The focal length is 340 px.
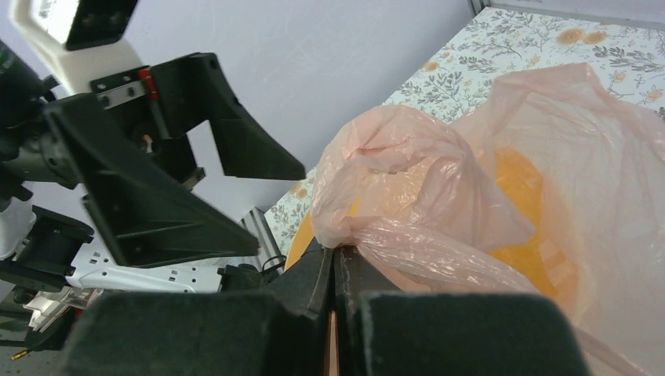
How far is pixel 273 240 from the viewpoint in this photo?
0.738 meters

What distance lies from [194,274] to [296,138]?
0.402 meters

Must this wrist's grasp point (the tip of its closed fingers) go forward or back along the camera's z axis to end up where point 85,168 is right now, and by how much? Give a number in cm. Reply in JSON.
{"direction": "forward", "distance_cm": 2.3}

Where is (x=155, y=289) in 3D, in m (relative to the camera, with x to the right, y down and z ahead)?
(-0.255, 0.138, 0.477)

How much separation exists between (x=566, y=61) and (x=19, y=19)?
690 mm

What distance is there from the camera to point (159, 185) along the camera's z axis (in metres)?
0.182

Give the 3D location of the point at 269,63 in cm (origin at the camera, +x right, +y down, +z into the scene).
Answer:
(-13.3, -25.7, 67.9)

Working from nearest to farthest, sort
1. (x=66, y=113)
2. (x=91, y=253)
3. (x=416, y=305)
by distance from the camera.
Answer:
(x=416, y=305), (x=66, y=113), (x=91, y=253)

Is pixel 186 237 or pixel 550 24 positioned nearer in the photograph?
pixel 186 237

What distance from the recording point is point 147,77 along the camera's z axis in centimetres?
22.0

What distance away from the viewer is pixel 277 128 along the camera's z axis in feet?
2.490

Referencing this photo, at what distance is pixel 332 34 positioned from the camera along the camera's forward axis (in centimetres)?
70.1

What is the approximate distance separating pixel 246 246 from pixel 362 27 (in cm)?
65.7

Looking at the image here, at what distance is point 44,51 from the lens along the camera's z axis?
7.10 inches

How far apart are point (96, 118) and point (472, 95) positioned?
2.047ft

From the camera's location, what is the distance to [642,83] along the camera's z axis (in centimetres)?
47.4

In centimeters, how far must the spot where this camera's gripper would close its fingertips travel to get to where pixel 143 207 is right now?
11.6

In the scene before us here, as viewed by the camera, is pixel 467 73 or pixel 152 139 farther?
pixel 467 73

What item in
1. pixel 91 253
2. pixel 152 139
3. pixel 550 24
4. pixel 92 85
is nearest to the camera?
pixel 92 85

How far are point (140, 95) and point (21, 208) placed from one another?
24.2cm

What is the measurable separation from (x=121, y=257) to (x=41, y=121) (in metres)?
0.115

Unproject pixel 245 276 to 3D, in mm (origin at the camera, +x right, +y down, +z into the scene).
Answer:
(-140, 131, 523)

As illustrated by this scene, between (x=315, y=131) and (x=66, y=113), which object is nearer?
(x=66, y=113)

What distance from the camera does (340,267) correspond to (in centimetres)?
9.6

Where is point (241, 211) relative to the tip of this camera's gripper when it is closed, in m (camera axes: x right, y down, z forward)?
(-0.233, 0.032, 0.695)

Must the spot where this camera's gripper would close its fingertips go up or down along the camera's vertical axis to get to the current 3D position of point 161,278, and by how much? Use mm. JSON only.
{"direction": "down", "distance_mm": 104}

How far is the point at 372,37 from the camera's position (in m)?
0.739
